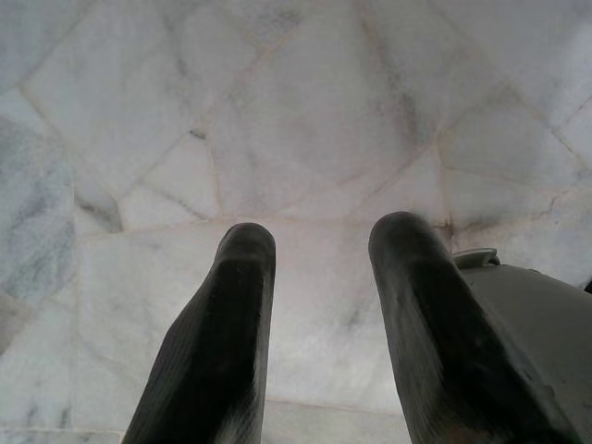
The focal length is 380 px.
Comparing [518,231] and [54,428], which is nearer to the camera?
[518,231]

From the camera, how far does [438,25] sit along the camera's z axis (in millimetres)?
618

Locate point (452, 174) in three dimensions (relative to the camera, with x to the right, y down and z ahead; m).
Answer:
(0.256, -0.076, 0.616)

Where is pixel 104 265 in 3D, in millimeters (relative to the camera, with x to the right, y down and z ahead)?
(-371, 86, 706)

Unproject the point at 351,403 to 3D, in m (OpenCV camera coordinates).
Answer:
(0.093, 0.326, 0.655)

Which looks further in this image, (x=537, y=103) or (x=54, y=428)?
(x=54, y=428)

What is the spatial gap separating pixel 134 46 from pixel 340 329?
0.641 m

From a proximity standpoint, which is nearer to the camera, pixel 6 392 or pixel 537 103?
pixel 537 103

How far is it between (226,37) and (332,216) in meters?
0.373

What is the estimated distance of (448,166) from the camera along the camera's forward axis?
2.024ft

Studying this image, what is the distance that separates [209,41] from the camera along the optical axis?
0.667 meters

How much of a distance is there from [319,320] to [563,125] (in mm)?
514

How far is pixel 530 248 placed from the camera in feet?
1.979

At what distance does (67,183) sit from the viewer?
2.326 ft

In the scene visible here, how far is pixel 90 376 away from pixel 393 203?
66.6 centimetres

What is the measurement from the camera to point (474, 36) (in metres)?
0.610

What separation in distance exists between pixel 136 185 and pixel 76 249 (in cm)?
17.8

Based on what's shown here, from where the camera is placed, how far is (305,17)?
0.650m

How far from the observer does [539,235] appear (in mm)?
600

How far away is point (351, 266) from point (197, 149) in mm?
345

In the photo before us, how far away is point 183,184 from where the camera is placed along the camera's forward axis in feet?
2.216
